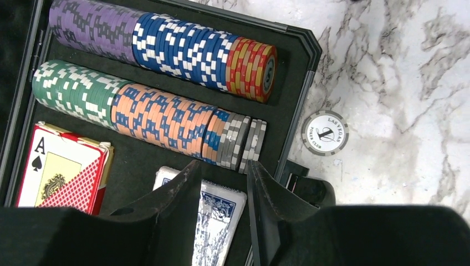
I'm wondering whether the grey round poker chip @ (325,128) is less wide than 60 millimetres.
yes
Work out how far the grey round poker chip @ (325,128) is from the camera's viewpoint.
211 millimetres
